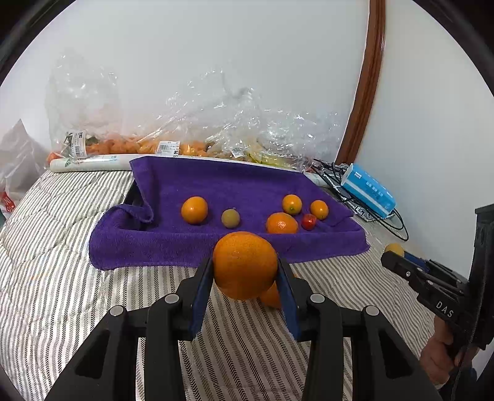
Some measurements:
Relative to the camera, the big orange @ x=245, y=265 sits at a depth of 0.103 m.
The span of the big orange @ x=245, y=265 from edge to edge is 0.038 m.
